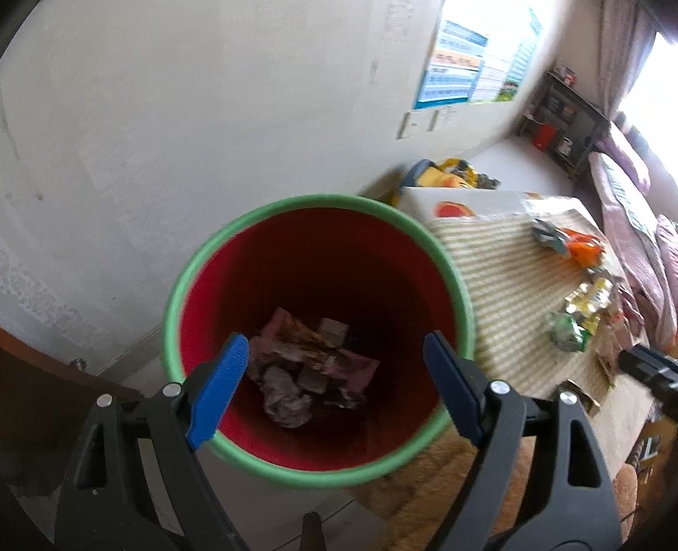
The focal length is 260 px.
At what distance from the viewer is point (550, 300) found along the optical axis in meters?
0.260

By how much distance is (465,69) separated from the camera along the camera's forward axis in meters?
0.578

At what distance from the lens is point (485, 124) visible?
1.072m

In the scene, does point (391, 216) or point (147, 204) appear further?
point (147, 204)

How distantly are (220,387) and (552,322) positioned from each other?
0.346 metres

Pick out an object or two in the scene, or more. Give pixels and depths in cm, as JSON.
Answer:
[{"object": "pink wrapper", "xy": [305, 364], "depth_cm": 33.9}, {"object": "yellow toy", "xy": [450, 176], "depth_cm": 75.3}]

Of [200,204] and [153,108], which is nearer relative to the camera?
[153,108]

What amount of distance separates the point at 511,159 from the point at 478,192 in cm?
161.9

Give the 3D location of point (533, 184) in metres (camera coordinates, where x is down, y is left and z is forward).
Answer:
(-0.592, -1.298, 1.328)

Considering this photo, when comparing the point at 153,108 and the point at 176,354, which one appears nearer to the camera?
the point at 176,354

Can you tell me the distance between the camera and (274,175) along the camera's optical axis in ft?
1.526

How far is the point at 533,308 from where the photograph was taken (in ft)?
0.821

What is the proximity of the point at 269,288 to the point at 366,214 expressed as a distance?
14.7 centimetres

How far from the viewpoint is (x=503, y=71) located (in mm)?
735

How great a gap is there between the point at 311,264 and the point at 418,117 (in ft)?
1.982

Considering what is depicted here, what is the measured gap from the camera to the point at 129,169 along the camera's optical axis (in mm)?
247

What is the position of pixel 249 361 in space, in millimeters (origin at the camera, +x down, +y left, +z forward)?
(116, 119, 326)

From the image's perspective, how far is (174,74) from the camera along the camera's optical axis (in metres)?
0.198
